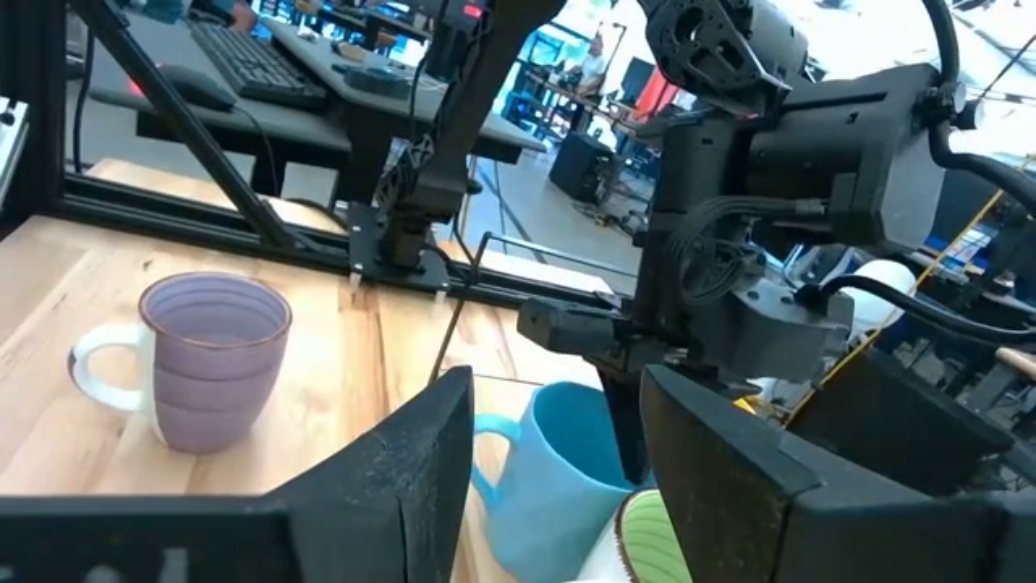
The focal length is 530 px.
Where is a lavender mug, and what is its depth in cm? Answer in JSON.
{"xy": [191, 313], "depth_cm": 34.3}
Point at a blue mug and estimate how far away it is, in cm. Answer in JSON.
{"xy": [559, 493], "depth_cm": 27.6}
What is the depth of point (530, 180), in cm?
473.1
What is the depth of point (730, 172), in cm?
26.6
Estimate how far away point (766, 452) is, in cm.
6.7
